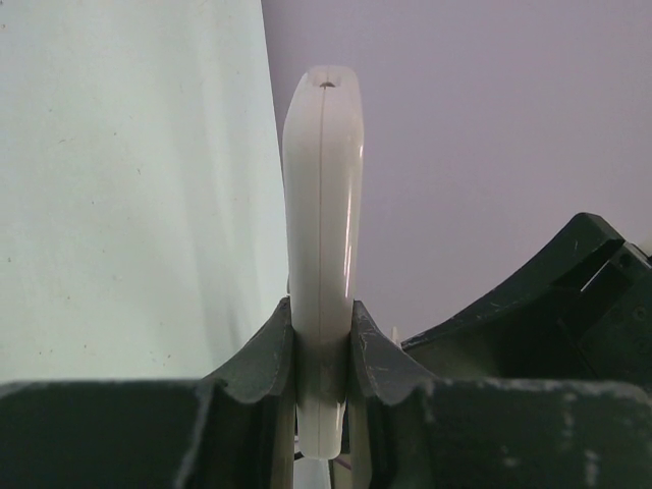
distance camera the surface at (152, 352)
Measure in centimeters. Approximately 32.0 cm.
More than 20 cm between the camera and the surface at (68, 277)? Yes
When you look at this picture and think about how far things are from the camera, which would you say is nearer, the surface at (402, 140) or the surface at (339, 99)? Looks like the surface at (339, 99).
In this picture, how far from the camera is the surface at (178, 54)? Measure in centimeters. I'd say 38.2 cm.
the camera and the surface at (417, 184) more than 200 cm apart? No
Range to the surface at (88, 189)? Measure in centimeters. Estimated at 26.2 cm.
